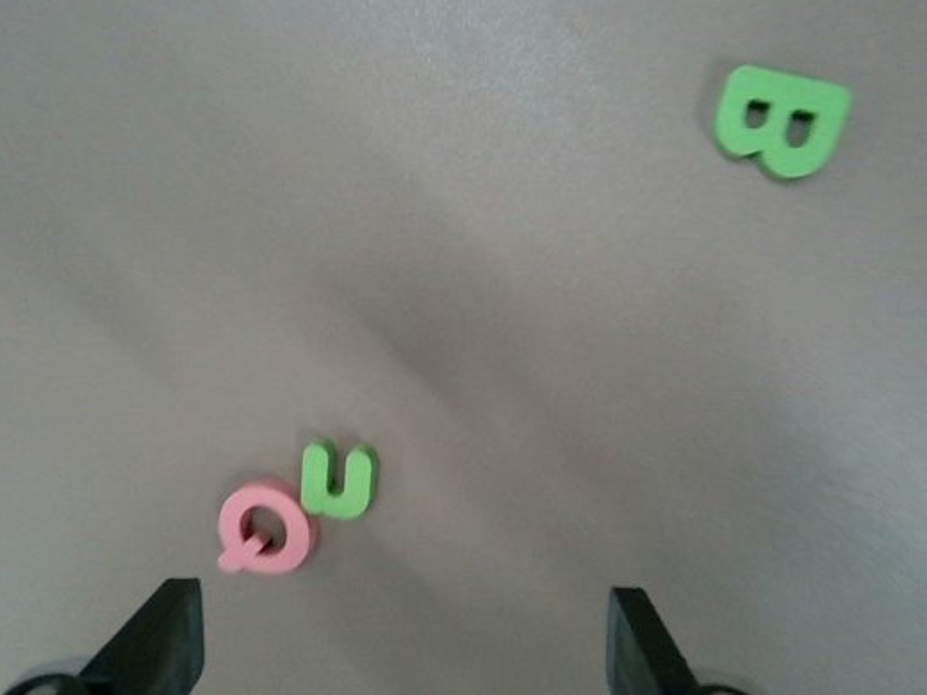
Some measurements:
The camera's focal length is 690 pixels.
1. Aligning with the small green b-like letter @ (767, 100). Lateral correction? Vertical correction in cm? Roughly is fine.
10 cm right, 13 cm up
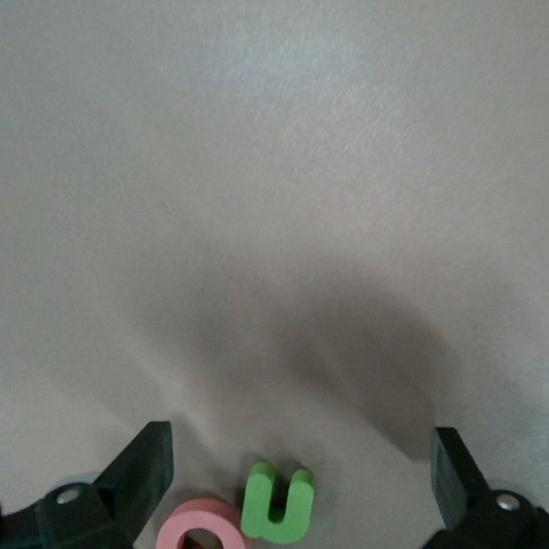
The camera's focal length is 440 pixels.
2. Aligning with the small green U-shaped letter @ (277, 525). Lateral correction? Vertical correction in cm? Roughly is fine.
1 cm left, 2 cm down
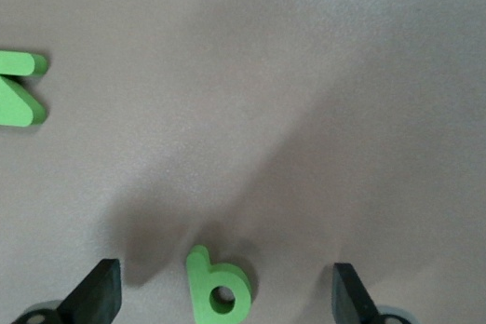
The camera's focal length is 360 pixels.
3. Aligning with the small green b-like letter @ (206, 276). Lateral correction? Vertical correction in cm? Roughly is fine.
1 cm left, 1 cm up
